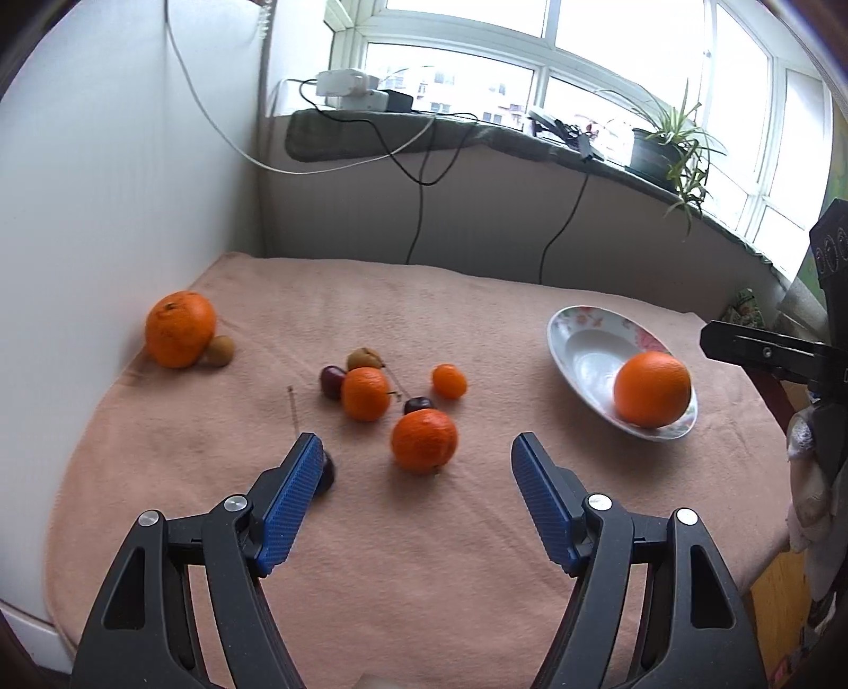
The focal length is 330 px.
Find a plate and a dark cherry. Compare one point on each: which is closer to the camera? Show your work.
Plate: at (590, 341), depth ≈ 31.3 cm
Dark cherry: at (331, 379), depth ≈ 23.0 cm
Compare the depths: 23.0 < 31.3
Closer to the camera: dark cherry
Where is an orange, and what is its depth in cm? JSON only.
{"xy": [652, 391], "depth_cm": 20.0}
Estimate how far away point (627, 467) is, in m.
0.21
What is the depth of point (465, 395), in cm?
25.6
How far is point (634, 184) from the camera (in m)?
0.45
